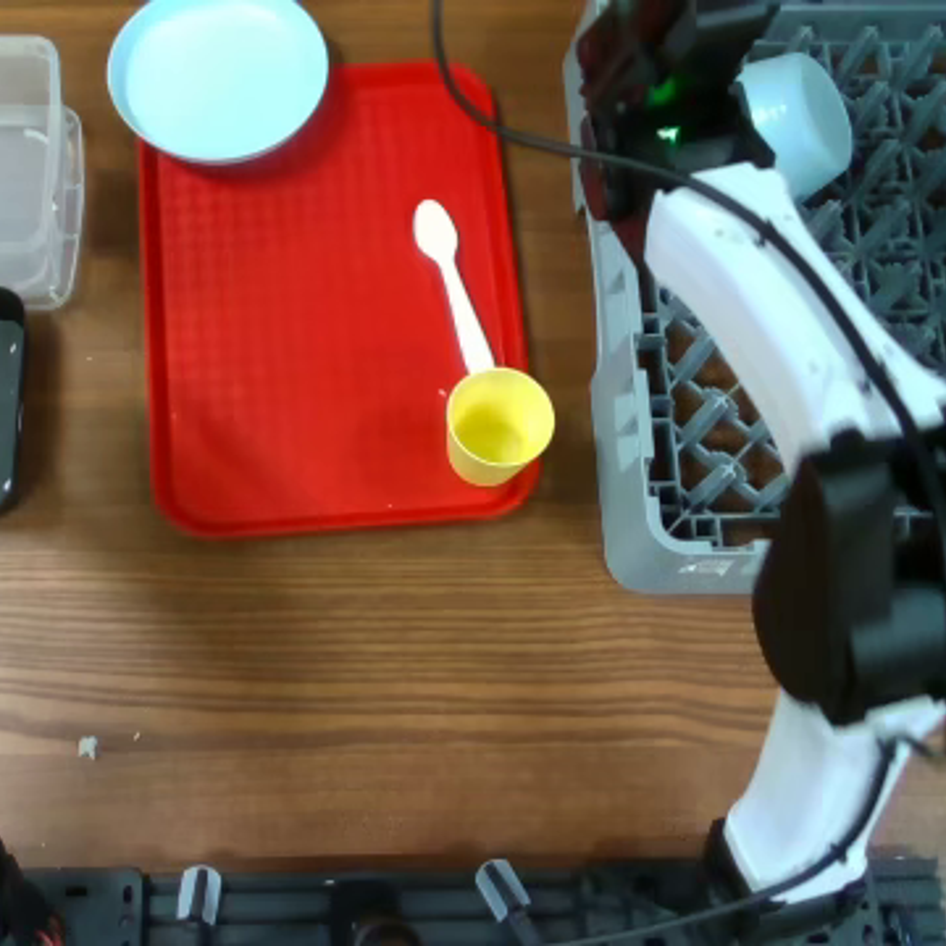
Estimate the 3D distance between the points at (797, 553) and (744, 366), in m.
0.10
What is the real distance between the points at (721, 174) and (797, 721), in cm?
27.0
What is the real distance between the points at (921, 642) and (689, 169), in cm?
25.3
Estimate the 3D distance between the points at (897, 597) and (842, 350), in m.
0.11
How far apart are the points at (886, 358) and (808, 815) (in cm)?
24.3
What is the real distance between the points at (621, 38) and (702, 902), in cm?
49.8
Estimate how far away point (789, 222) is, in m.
0.57
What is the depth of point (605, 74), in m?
0.64
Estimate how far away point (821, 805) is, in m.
0.60
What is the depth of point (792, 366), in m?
0.52
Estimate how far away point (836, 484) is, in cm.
46.9
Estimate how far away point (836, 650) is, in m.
0.50
